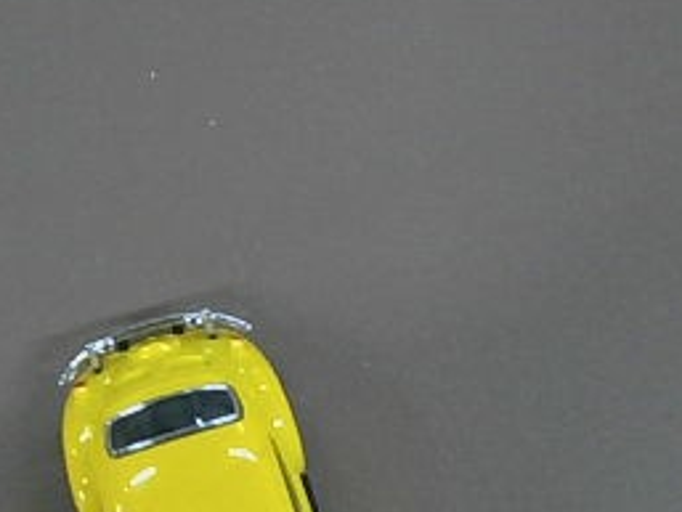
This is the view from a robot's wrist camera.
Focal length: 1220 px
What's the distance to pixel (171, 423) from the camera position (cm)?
about 22.7 centimetres
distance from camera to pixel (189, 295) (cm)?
about 26.7 centimetres
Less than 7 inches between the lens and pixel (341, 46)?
no
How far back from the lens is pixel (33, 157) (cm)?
about 27.2 centimetres
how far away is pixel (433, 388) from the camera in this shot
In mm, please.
about 266 millimetres
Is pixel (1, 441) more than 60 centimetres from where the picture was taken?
no
